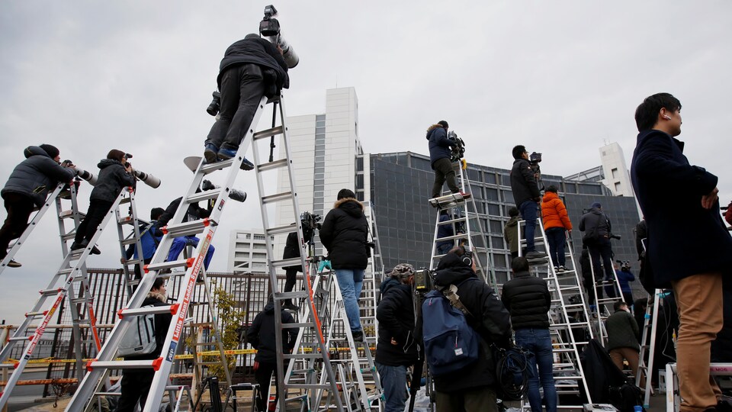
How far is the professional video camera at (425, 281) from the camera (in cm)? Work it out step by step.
Edges: (423, 268), (423, 293)
Real size ≈ 27.9 cm
Size in the image = 293 - 268 = 25 px
Focal length ≈ 390 px
Depth = focal length * real size / size in the image = 390 * 27.9 / 25 = 435.2 cm
